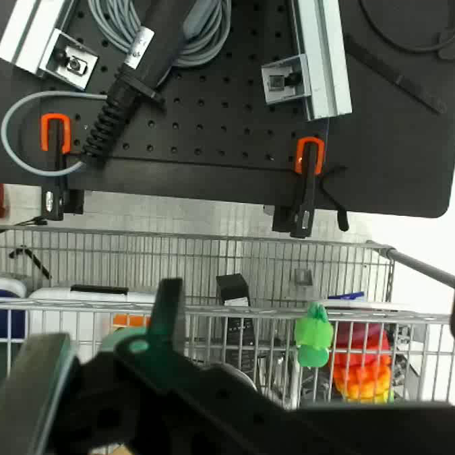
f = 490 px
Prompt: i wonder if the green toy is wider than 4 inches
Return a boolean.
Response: false

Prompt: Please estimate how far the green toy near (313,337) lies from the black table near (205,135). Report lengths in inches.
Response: roughly 10.5 inches

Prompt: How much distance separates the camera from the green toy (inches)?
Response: roughly 23.2 inches

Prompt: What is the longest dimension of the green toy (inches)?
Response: roughly 3.1 inches

